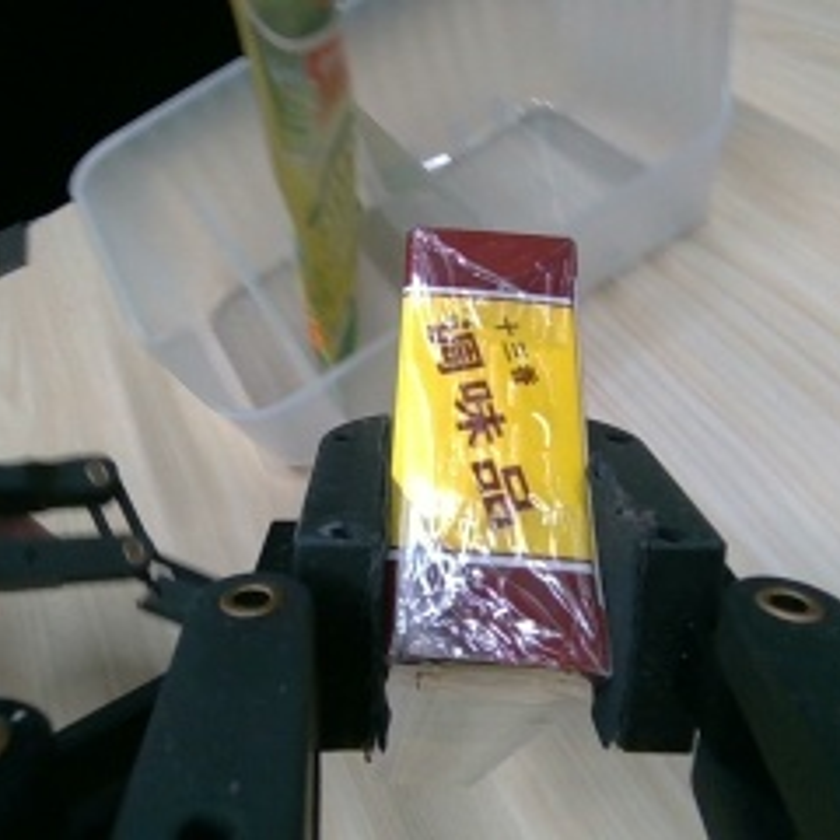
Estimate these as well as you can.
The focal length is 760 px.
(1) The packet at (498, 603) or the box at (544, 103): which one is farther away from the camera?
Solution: box
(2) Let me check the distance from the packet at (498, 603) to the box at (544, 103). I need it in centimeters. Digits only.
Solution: 36.8
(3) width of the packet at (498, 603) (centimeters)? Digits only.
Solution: 2.2
